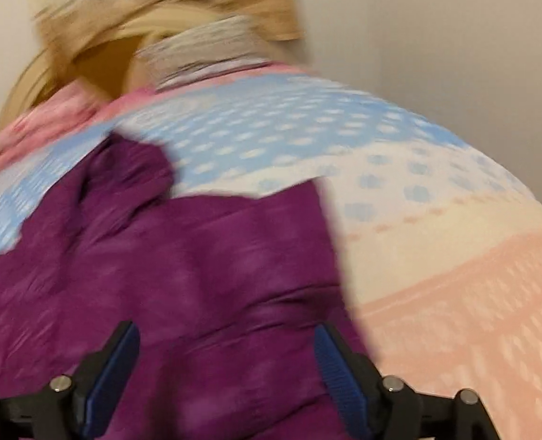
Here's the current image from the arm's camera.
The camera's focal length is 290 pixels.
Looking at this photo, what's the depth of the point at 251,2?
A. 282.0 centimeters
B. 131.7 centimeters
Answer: B.
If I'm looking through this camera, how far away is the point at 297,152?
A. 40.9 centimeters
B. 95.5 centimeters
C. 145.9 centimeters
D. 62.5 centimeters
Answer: A.
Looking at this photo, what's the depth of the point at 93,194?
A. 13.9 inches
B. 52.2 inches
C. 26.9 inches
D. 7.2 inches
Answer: A.
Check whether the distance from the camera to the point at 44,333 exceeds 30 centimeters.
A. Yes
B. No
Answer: B.
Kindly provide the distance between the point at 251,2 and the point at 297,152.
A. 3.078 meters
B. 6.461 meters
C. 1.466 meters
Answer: C.
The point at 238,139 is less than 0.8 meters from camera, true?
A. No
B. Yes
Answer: B.
